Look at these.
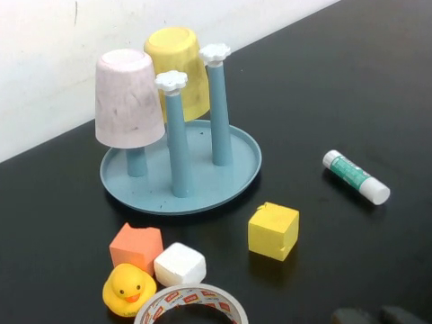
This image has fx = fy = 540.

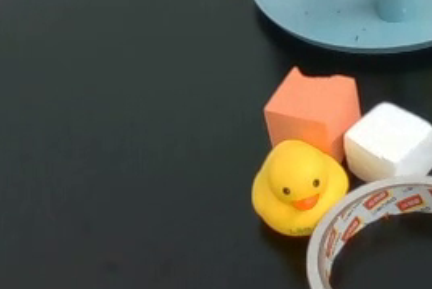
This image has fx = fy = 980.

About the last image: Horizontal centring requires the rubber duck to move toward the left.
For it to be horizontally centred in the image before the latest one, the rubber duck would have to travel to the right.
